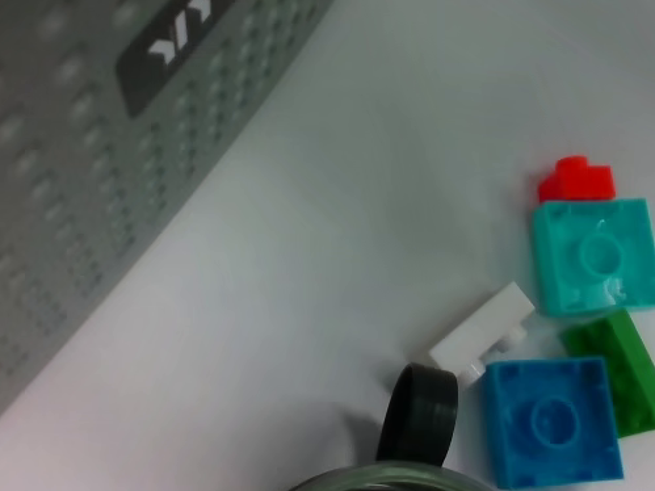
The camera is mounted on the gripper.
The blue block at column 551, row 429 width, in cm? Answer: Roughly 3.3 centimeters
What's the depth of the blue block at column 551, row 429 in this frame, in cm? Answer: Roughly 21.0 centimeters
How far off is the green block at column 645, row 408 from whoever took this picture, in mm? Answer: Roughly 210 millimeters
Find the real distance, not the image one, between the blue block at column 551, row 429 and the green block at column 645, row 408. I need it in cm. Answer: Roughly 2.5 centimeters
